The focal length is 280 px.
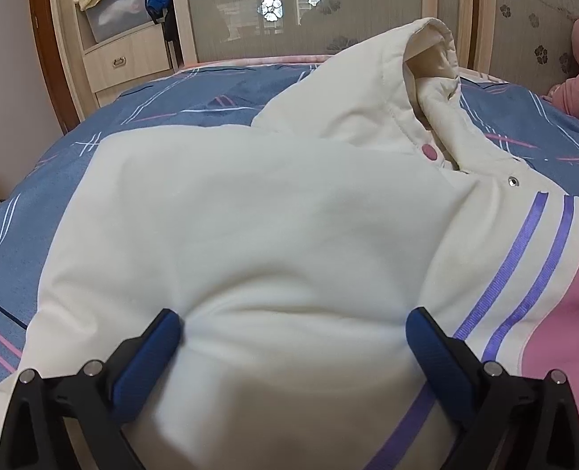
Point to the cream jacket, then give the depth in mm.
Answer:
(246, 226), 114 mm

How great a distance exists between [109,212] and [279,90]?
0.34 m

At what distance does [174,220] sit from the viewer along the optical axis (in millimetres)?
118

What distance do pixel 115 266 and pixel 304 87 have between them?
189 millimetres

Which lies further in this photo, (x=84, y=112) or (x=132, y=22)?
(x=84, y=112)

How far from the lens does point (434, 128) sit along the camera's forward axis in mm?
232

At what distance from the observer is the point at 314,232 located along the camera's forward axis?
11.0 cm

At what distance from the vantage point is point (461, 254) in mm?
108

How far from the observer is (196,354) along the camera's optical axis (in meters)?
0.10

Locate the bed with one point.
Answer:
[2, 271]

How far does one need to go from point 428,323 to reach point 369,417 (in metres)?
0.04

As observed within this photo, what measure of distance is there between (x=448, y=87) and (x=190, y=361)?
426 mm

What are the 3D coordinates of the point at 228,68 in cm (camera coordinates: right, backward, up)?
(-15.6, -59.1, 42.1)

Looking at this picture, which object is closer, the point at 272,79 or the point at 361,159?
the point at 361,159

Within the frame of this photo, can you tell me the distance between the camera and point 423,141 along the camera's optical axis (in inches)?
7.60

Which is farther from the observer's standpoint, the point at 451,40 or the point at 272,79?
the point at 272,79

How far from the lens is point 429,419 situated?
7.5 centimetres

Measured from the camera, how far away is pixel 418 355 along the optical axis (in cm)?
9.1

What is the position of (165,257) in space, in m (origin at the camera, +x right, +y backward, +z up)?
(-0.056, -0.115, -0.010)
